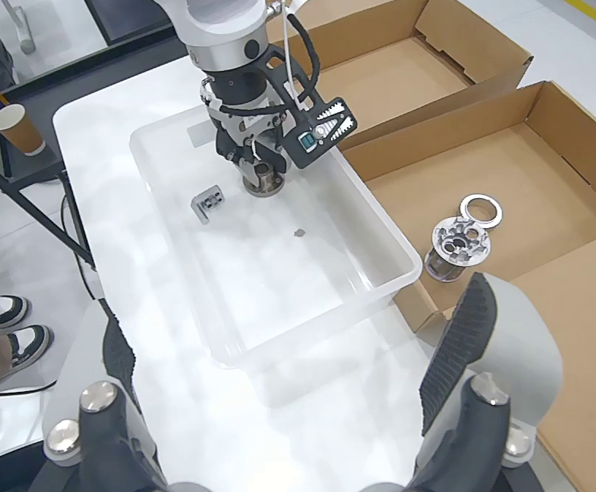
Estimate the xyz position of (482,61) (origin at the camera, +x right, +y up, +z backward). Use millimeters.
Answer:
(280, 278, -526)

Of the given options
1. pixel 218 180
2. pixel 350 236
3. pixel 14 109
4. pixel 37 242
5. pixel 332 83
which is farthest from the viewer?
pixel 37 242

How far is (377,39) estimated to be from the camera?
1.994ft

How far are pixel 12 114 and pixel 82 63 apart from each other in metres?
0.320

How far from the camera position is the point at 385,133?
440mm

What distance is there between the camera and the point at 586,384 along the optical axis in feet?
0.824

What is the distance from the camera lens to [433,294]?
0.387m

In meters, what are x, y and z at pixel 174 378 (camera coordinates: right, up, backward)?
(-0.127, -0.137, -0.352)

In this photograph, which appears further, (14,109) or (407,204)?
(14,109)

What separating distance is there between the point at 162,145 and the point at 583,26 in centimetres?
215.0

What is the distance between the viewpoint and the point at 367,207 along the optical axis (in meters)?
0.334

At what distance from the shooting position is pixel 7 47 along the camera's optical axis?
1.911 metres

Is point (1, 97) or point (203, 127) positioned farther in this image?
point (1, 97)

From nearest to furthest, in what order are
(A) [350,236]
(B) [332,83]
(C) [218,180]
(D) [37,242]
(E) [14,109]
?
1. (A) [350,236]
2. (C) [218,180]
3. (B) [332,83]
4. (E) [14,109]
5. (D) [37,242]

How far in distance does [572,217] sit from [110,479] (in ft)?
1.702

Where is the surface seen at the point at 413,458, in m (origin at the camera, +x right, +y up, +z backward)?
(0.103, -0.194, -0.303)

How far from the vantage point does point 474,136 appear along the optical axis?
1.613 feet

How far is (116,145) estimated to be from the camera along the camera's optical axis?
534mm

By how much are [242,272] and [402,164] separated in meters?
0.261

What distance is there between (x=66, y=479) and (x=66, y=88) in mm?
1381

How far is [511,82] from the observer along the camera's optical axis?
497mm

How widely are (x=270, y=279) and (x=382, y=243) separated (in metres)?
0.135
